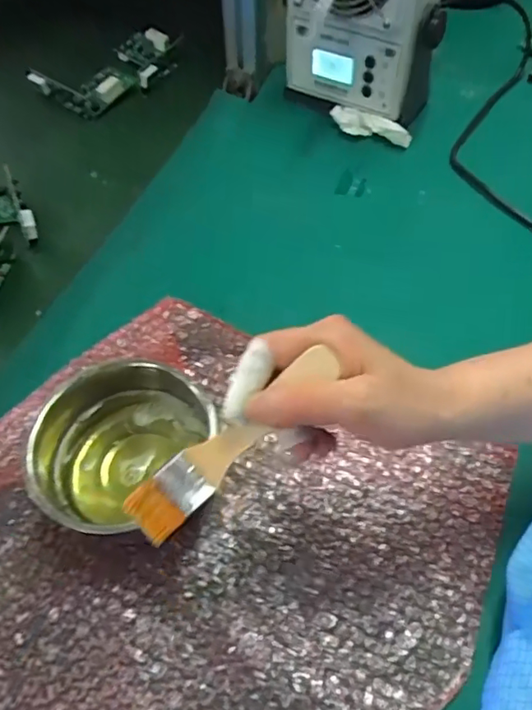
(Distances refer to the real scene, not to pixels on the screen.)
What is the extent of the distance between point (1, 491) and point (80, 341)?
20.8cm

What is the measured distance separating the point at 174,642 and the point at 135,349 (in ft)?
0.74

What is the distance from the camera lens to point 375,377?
0.884 ft

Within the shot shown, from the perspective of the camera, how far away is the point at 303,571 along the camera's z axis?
37.7 cm

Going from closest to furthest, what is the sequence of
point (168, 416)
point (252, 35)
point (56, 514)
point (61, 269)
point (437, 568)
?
point (56, 514) < point (437, 568) < point (168, 416) < point (61, 269) < point (252, 35)

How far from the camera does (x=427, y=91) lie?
652mm

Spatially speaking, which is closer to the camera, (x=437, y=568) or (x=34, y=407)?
(x=437, y=568)

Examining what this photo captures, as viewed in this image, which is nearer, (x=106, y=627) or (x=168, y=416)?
(x=106, y=627)

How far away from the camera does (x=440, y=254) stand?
0.64 m

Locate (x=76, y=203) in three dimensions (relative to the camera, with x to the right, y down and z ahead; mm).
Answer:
(-217, -174, 637)

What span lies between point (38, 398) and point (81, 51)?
0.54 metres

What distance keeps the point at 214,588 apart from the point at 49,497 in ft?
0.41

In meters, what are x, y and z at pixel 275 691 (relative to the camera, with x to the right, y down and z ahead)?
(0.006, 0.209, 0.337)

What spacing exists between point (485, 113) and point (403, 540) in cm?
56.4

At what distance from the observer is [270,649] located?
35.1 centimetres

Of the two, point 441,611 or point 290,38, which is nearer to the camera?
point 441,611

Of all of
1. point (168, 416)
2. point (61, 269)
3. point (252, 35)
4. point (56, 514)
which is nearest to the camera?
point (56, 514)

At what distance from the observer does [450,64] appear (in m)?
0.70

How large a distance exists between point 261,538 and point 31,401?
0.20 m

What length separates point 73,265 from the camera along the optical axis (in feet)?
1.96

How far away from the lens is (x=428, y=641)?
1.150 feet

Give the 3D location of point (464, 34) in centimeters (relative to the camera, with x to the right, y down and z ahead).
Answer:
(27.5, -44.3, 74.9)

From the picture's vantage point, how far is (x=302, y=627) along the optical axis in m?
0.36
